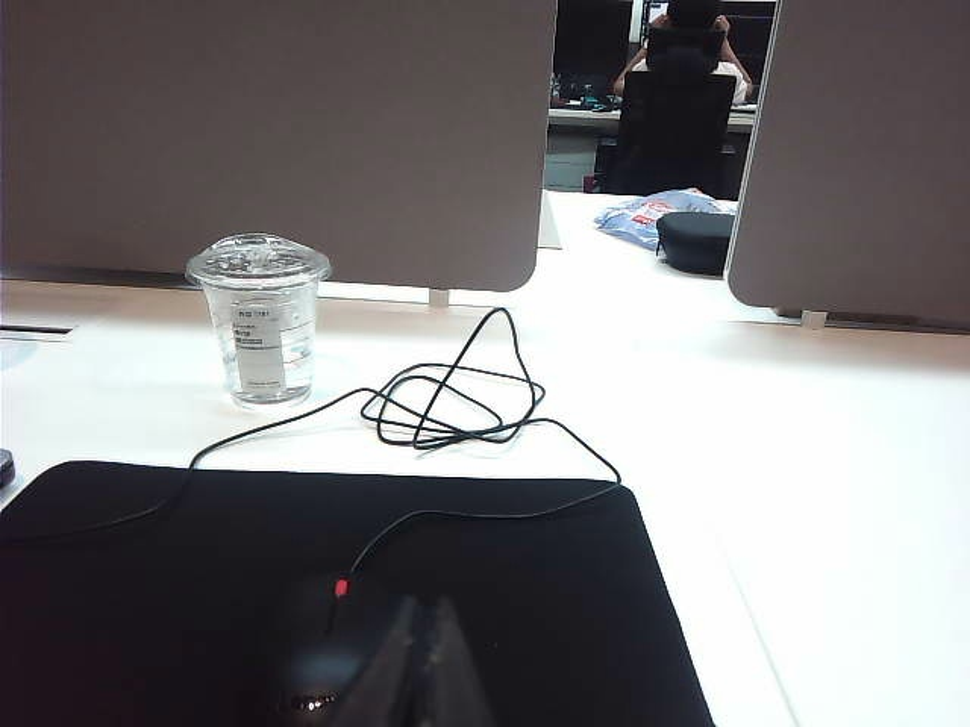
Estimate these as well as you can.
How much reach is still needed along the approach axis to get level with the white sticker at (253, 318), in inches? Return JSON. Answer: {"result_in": 13.9}
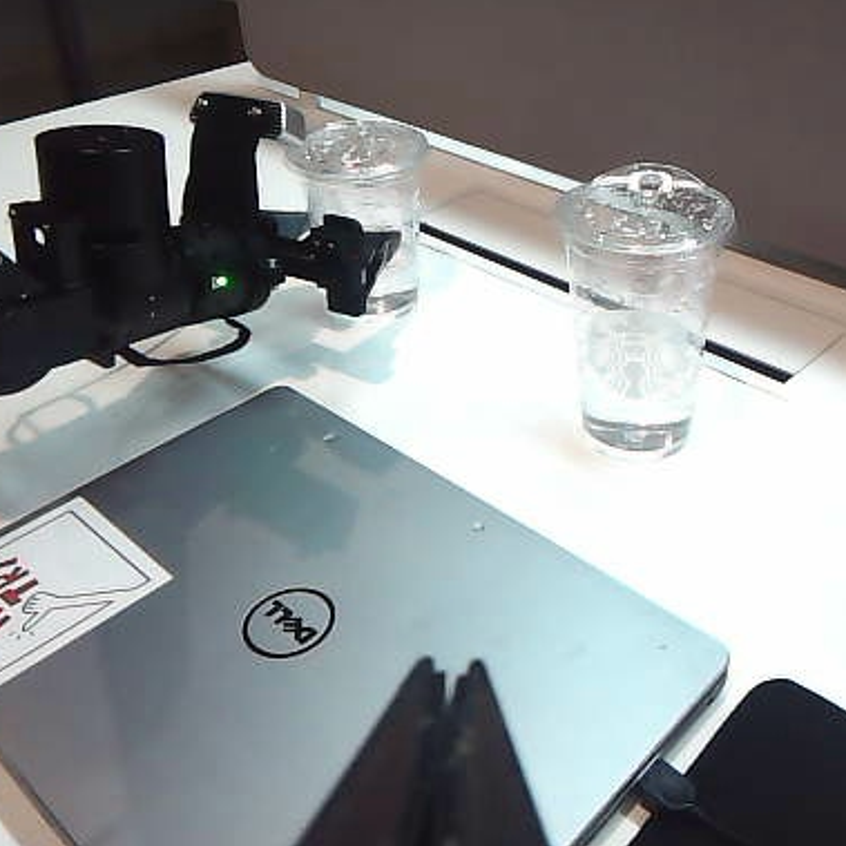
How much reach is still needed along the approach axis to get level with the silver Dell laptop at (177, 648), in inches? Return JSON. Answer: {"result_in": 9.3}
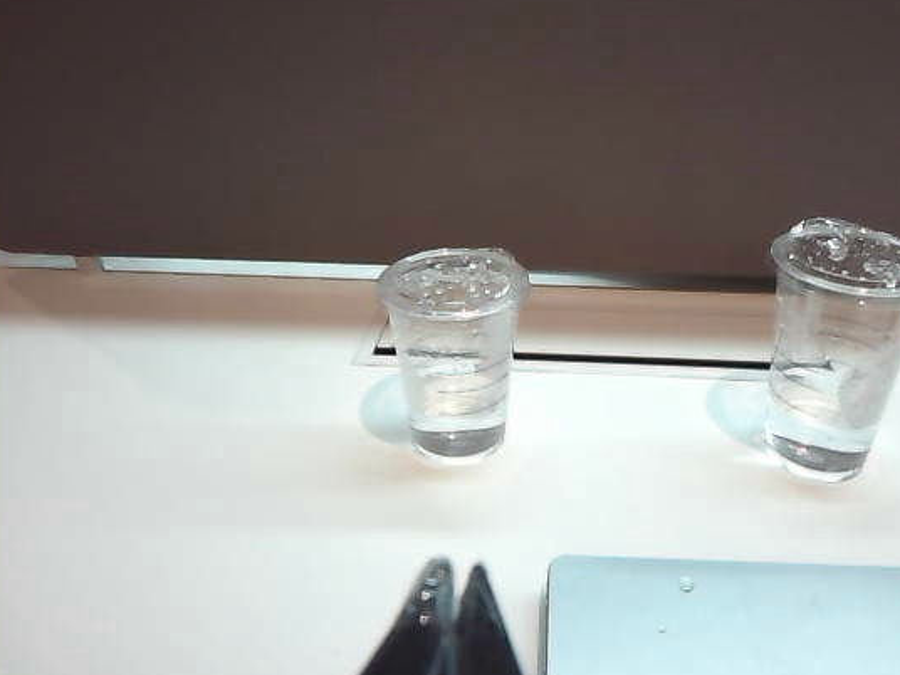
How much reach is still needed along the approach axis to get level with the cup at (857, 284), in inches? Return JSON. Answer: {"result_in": 12.2}
